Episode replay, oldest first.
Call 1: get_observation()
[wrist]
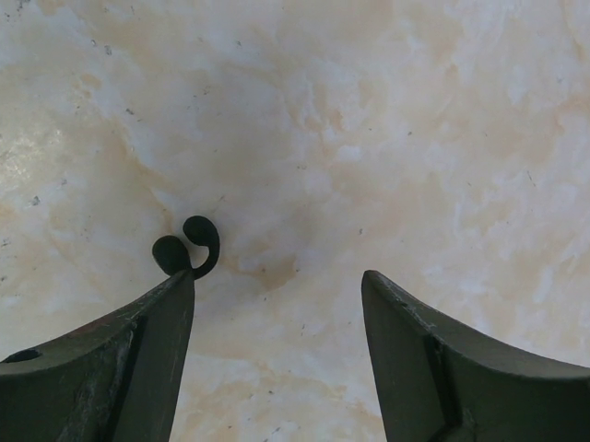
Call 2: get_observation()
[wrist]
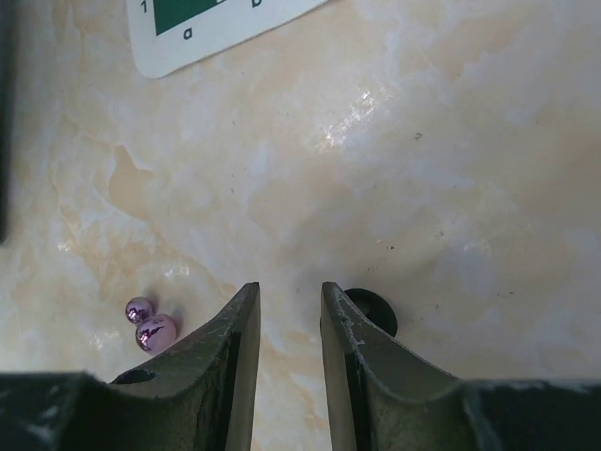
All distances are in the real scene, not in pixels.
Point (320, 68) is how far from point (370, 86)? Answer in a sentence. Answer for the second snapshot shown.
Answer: In the real scene, point (370, 86) and point (320, 68) are separated by 0.022 meters, point to point.
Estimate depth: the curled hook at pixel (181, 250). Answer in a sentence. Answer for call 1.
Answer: The z-distance from the camera to the curled hook at pixel (181, 250) is 0.163 meters.
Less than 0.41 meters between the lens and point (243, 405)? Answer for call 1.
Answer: Yes
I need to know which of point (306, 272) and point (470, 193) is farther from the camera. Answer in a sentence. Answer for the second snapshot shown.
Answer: Seen from the camera, of point (306, 272) and point (470, 193) the further one is point (306, 272).
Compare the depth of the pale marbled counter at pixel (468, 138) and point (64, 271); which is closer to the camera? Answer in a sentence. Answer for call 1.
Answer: Comparing the pale marbled counter at pixel (468, 138) and point (64, 271), the smaller distance from the camera belongs to point (64, 271).
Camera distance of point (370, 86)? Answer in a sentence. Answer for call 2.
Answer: The depth of point (370, 86) is 0.155 meters.
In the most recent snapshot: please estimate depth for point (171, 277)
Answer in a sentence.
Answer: From the lens, point (171, 277) is about 0.203 meters away.
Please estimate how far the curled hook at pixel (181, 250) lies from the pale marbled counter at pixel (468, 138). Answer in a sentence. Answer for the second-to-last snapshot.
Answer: In the real scene, the curled hook at pixel (181, 250) and the pale marbled counter at pixel (468, 138) are separated by 0.159 meters, point to point.
